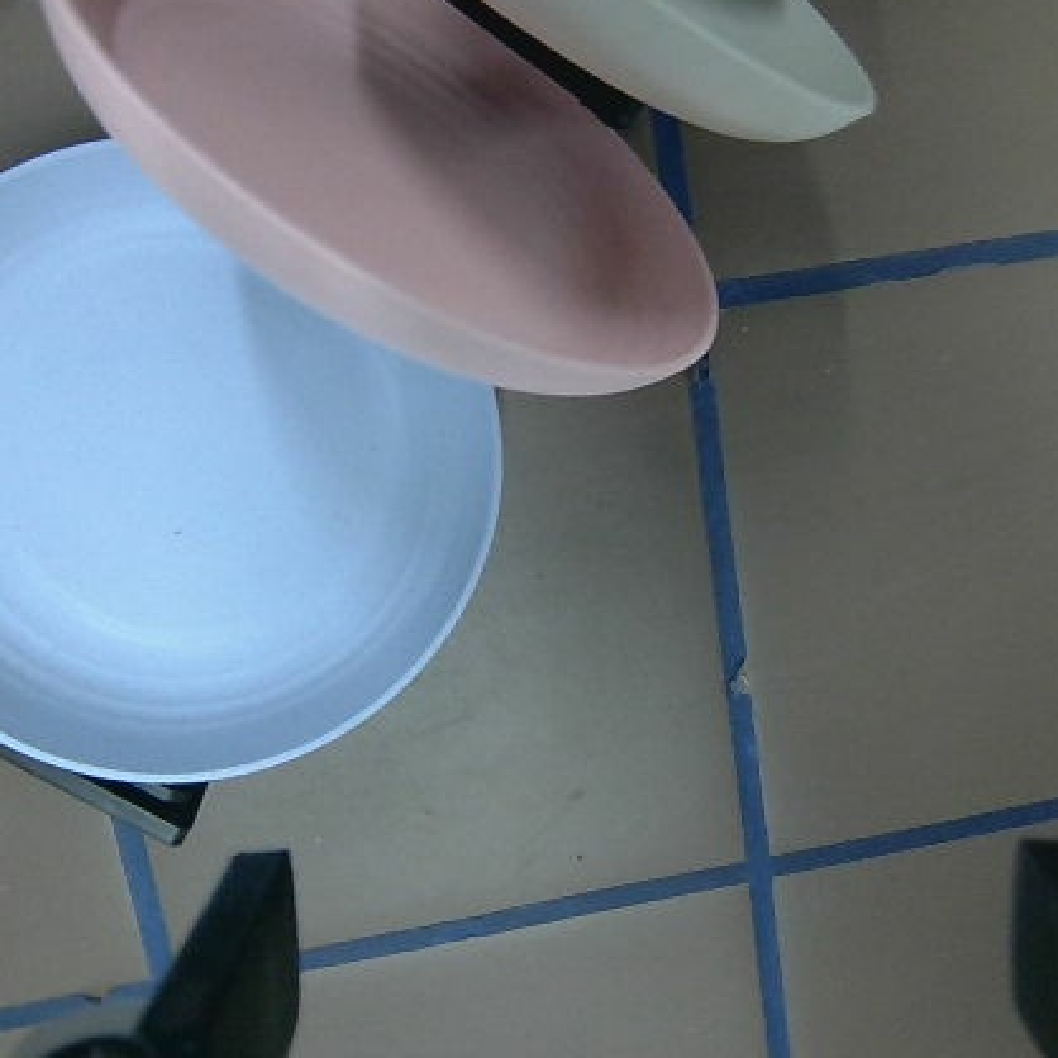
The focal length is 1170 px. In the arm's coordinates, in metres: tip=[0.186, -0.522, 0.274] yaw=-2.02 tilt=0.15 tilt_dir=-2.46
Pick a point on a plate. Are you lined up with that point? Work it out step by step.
Plate: pixel (155, 520)
Going straight down, the gripper lands at: (501, 505)
Gap right in the picture ≈ -0.114 m
Gap up in the picture ≈ -0.003 m
Picture right, in the arm's axes = (cos(yaw), sin(yaw)) = (cos(-2.02), sin(-2.02)) = (-0.434, -0.901)
Picture up, in the arm's axes = (-sin(yaw), cos(yaw)) = (0.901, -0.434)
Move = gap right * picture right + gap up * picture up = -0.114 * (-0.434, -0.901) + (-0.003) * (0.901, -0.434) = (0.047, 0.104) m
Goal = tip + move = (0.186, -0.522) + (0.047, 0.104) = (0.233, -0.418) m
Length of the move = sqrt(0.047^2 + 0.104^2) = 0.114 m
Lined up (within 0.02 m)? 0.114 >= 0.02, so no
